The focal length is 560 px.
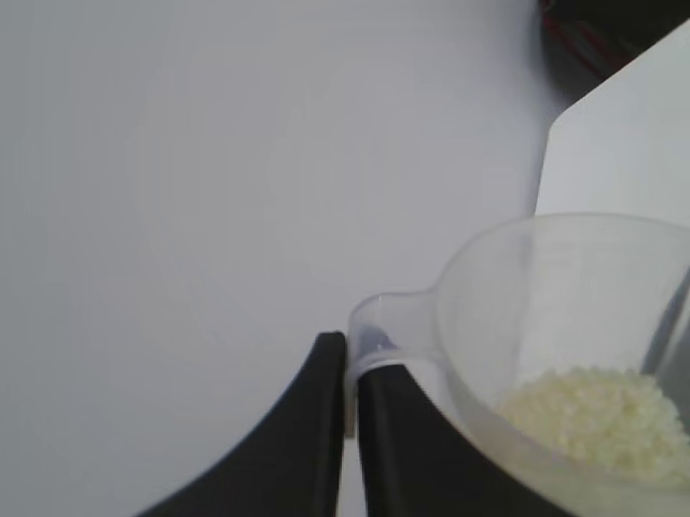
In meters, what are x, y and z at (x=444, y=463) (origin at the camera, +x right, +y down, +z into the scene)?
(0.012, 0.029, 0.073)

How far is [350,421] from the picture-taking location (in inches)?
4.50

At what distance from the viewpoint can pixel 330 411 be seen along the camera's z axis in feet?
0.286

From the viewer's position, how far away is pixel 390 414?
3.39 inches

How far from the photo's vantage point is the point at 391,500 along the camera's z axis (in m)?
0.063

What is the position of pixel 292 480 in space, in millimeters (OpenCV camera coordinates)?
(-7, 29, 67)

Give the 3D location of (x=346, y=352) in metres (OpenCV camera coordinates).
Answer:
(-0.001, 0.021, 0.108)

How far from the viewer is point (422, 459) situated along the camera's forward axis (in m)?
0.074

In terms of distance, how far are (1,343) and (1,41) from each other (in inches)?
9.97

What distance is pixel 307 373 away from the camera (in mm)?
99

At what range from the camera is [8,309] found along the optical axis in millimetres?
398

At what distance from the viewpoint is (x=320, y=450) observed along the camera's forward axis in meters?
0.076

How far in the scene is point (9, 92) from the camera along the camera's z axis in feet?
1.489
